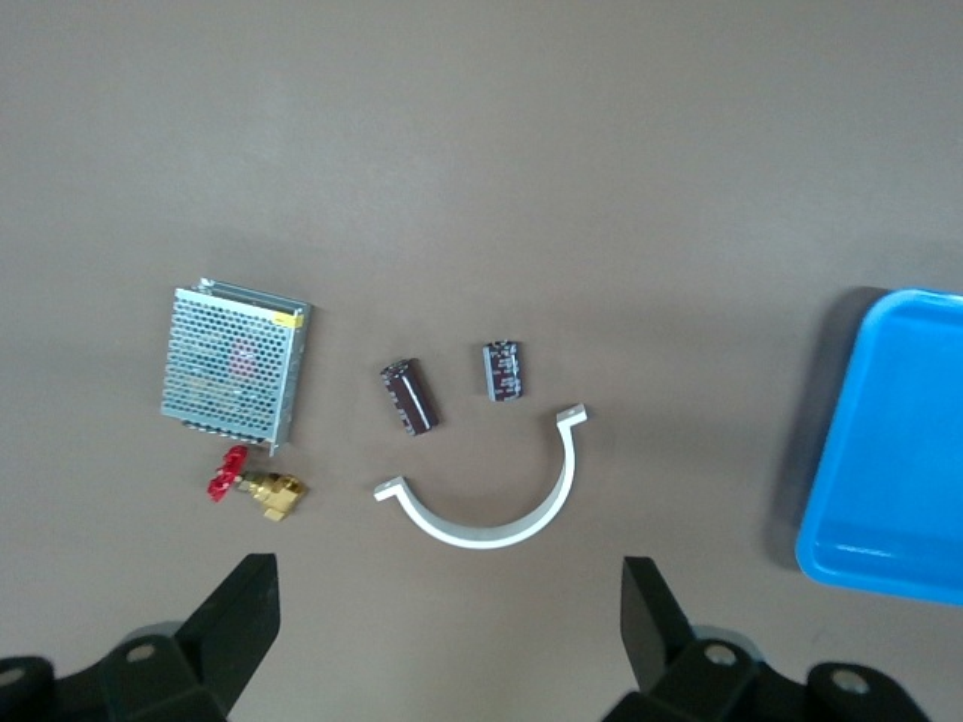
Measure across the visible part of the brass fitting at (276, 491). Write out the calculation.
Actual span ≈ 4.7 cm
Endpoints: (258, 472), (293, 509)
Apparent span = √((293 − 258)² + (509 − 472)²) = 51 px
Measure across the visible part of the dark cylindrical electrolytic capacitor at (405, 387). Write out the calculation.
Actual span ≈ 6.3 cm
Endpoints: (396, 363), (423, 432)
Apparent span = √((423 − 396)² + (432 − 363)²) = 74 px
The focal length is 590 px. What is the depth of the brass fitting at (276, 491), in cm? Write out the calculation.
Distance from the camera = focal length × actual span ÷ apparent span = 590 × 4.7 ÷ 51 = 54.4 cm
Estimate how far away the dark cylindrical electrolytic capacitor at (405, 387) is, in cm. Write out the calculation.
Distance from the camera = focal length × actual span ÷ apparent span = 590 × 6.3 ÷ 74 = 50.2 cm
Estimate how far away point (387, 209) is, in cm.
48.4
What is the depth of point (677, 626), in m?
0.116
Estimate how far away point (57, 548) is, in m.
0.557
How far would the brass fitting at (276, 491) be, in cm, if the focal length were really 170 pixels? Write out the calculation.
Distance from the camera = focal length × actual span ÷ apparent span = 170 × 4.7 ÷ 51 = 15.7 cm
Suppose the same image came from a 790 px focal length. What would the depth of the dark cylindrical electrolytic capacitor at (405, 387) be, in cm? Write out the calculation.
Distance from the camera = focal length × actual span ÷ apparent span = 790 × 6.3 ÷ 74 = 67.3 cm
